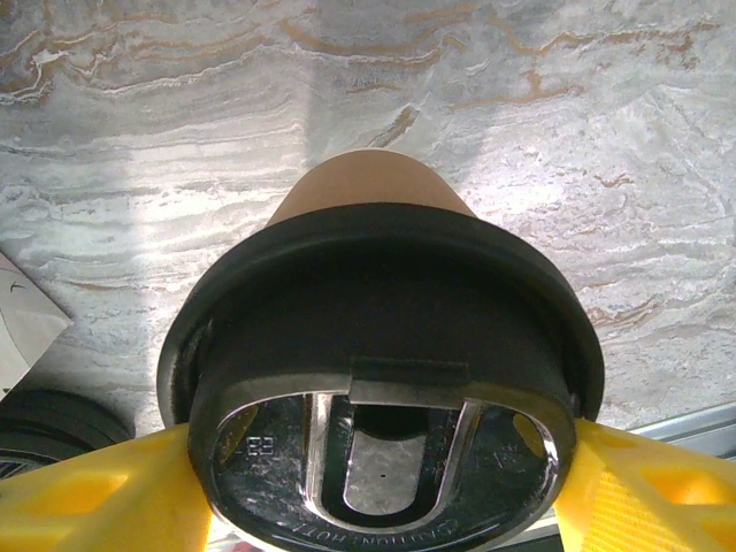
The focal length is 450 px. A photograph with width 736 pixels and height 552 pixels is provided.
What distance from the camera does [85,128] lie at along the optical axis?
0.157 meters

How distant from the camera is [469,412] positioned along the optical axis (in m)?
0.071

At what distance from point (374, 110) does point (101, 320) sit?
0.483 feet

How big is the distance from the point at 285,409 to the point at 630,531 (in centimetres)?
5.3

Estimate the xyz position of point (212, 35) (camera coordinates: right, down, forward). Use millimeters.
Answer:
(-52, -78, 145)

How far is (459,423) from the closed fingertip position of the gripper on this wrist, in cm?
2.7

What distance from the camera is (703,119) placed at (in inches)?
6.49

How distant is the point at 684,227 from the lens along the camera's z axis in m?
0.187

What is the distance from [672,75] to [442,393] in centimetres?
16.0

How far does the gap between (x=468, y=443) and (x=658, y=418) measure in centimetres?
22.3

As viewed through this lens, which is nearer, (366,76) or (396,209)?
(396,209)

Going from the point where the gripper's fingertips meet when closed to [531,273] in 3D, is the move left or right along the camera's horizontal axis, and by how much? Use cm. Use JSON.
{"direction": "right", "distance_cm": 2.5}

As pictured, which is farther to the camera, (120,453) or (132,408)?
(132,408)

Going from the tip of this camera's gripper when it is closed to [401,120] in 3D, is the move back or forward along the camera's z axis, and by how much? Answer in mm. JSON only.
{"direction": "forward", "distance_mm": 68}

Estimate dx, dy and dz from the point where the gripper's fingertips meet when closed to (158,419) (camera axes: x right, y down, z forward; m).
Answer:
(-0.110, 0.037, 0.134)

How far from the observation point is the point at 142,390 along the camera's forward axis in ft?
0.710

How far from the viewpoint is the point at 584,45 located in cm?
15.1

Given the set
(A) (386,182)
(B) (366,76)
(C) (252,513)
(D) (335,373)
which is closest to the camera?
(D) (335,373)

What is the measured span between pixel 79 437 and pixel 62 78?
142 millimetres

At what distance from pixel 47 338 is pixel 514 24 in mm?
209

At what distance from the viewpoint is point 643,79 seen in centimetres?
15.7

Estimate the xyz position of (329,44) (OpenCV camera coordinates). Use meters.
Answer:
(-0.015, -0.076, 0.148)

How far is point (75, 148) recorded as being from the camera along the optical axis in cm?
16.0

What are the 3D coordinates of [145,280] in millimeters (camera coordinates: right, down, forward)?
(-95, 1, 187)

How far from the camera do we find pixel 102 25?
14.2 centimetres

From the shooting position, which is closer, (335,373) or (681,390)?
(335,373)

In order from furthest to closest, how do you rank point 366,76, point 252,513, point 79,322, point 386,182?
point 79,322, point 366,76, point 386,182, point 252,513
